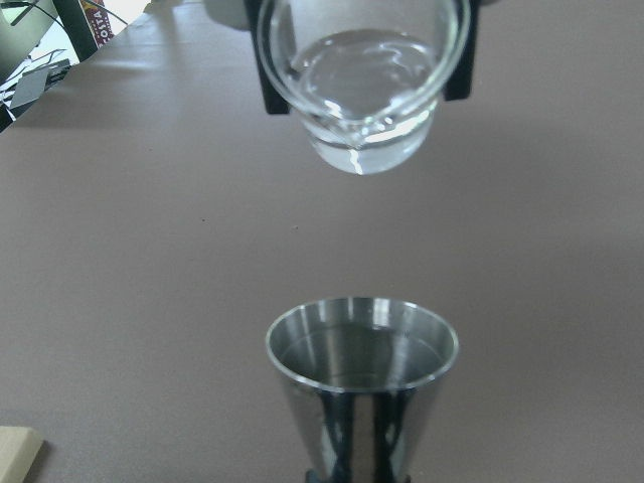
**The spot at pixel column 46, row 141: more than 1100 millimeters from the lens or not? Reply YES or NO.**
NO.

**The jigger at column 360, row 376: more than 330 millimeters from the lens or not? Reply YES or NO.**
NO.

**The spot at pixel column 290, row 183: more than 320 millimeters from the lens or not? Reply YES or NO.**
YES.

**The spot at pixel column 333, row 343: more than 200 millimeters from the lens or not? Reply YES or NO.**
NO.

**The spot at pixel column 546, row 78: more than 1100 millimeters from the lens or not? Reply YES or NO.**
NO.

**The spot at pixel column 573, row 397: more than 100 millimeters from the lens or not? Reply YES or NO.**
YES.

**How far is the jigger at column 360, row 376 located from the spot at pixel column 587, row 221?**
Roughly 357 millimeters.

